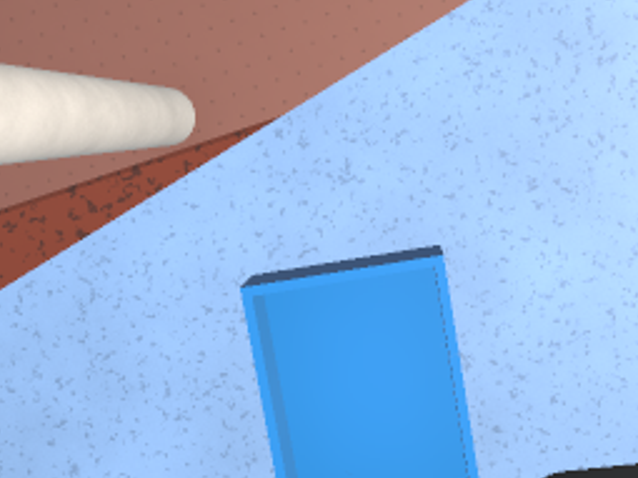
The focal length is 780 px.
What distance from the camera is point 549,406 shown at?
29.9 cm

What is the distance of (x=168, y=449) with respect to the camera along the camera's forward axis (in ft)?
1.041

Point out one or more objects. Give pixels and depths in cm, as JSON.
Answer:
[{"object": "tray", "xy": [364, 391], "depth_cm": 30.3}]

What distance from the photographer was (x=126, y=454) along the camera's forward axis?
0.319m

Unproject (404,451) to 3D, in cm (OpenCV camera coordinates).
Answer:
(3.4, 8.2, 30.5)

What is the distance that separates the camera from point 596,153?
11.14 inches

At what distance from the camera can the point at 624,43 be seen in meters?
0.276

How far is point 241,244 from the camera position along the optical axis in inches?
11.89

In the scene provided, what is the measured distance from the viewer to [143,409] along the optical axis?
1.036 feet

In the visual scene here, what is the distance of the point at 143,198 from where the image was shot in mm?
305

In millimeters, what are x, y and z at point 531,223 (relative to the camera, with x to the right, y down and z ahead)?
(81, -6, 289)
